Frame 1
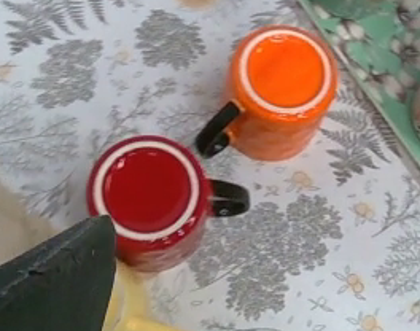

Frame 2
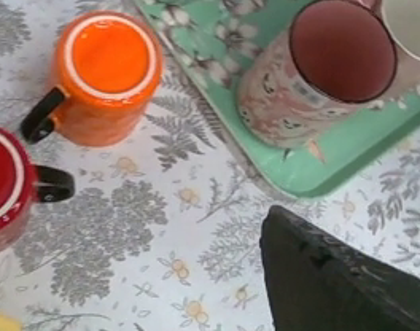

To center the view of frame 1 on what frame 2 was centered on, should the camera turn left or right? Right
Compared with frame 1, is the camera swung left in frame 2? No
